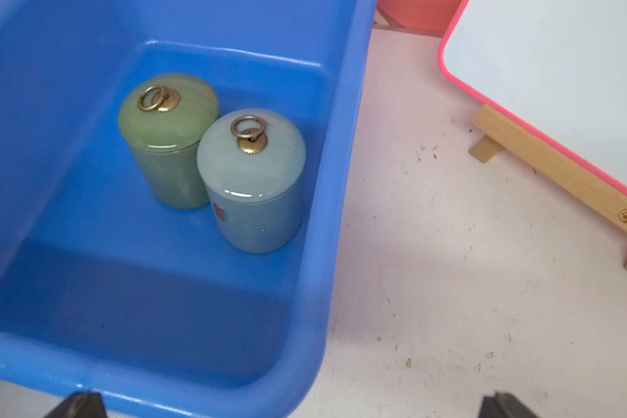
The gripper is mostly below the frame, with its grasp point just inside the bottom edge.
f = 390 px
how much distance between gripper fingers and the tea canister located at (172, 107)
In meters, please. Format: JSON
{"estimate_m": 0.256}
